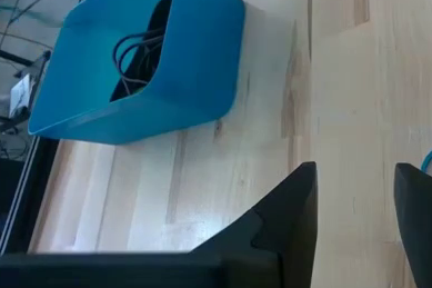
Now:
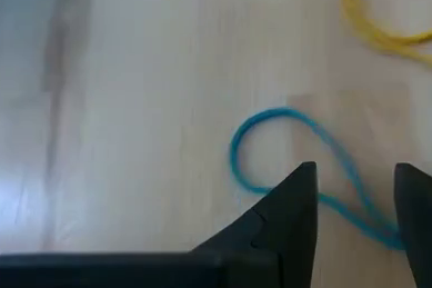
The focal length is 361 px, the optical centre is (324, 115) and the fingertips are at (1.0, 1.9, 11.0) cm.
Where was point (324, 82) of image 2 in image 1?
out of view
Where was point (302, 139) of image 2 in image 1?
out of view
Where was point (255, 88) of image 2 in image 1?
out of view
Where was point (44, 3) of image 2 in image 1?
[279, 79]
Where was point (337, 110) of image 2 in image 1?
out of view
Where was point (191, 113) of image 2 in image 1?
[389, 147]
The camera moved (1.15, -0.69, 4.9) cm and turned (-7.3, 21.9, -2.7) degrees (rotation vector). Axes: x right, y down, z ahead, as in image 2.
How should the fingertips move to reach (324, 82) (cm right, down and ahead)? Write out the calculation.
Match in image 1: out of view, so can't triangulate
Estimated depth ≈ 13.0 cm
Right of the camera = (x - centre x) × depth / focal length = (324 - 324) × 13.0 / 361 = 0.0 cm
Down from the camera = (y - centre y) × depth / focal length = (82 - 115) × 13.0 / 361 = -1.2 cm
Offset = (right, down, depth) - fingertips = (0.0, -1.2, 13.0) - (1.0, 1.9, 11.0) = (-1.0, -3.1, 2.0) cm
If I closed now, would that point be between the fingertips? no
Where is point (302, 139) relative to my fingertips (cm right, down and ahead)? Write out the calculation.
Match in image 1: out of view, so can't triangulate
Estimated depth ≈ 12.7 cm
Right of the camera = (x - centre x) × depth / focal length = (302 - 324) × 12.7 / 361 = -0.8 cm
Down from the camera = (y - centre y) × depth / focal length = (139 - 115) × 12.7 / 361 = 0.8 cm
Offset = (right, down, depth) - fingertips = (-0.8, 0.8, 12.7) - (1.0, 1.9, 11.0) = (-1.8, -1.1, 1.7) cm
If I closed now, would that point be between the fingertips? no
